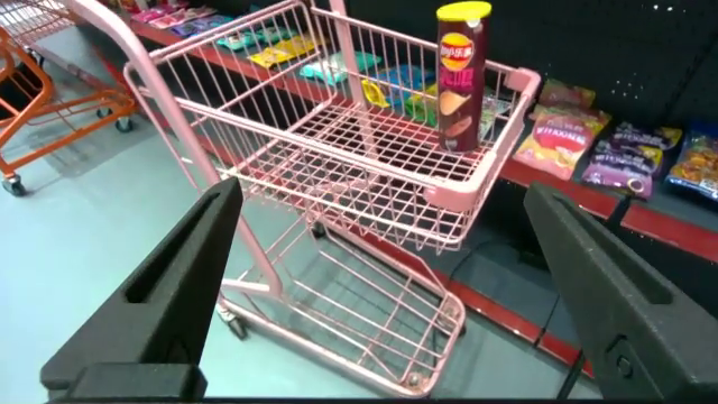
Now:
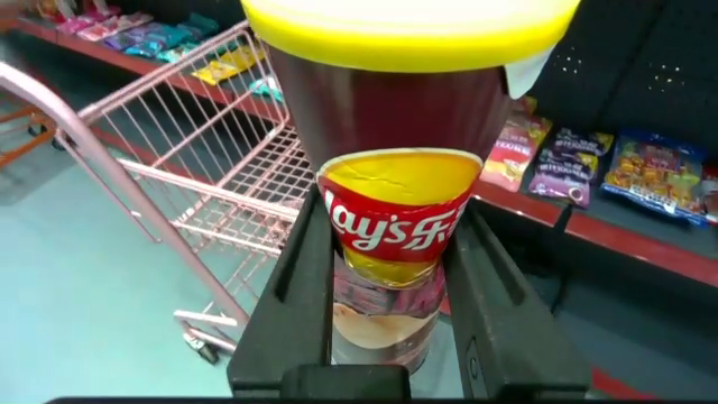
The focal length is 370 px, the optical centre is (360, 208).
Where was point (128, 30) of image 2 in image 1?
[193, 20]
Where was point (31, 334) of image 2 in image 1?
[82, 294]
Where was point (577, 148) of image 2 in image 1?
[638, 141]
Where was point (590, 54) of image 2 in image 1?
[660, 41]
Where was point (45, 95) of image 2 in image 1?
[120, 30]
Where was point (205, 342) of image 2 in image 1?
[236, 315]
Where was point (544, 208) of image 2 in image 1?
[598, 198]
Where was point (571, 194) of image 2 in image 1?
[630, 185]
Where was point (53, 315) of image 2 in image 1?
[101, 278]
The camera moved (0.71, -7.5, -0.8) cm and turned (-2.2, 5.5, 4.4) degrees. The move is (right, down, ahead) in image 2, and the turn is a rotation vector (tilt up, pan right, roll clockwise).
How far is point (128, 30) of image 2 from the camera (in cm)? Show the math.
In image 1: (193, 20)
Lens distortion: small
With the camera's turn undone = (193, 20) rotated by (2.2, -5.5, -4.4) degrees = (128, 7)
Shift in y = 7 - 30 = -23 px
Pixels from centre = 7 - 208 = -201 px
Depth = (focal length * move down - pixels from centre * move ahead) / shift = (370 * (-7.5) - (-201) * (-0.8)) / (-23) = (-2775 - 160.8) / (-23) = -2935.8 / (-23) = 127.6 cm
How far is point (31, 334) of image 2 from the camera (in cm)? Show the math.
In image 1: (82, 294)
Lens distortion: small
With the camera's turn undone = (82, 294) rotated by (2.2, -5.5, -4.4) degrees = (33, 309)
Shift in y = 309 - 334 = -25 px
Pixels from centre = 309 - 208 = 101 px
Depth = (focal length * move down - pixels from centre * move ahead) / shift = (370 * (-7.5) - 101 * (-0.8)) / (-25) = (-2775 - (-80.8)) / (-25) = -2694.2 / (-25) = 107.8 cm
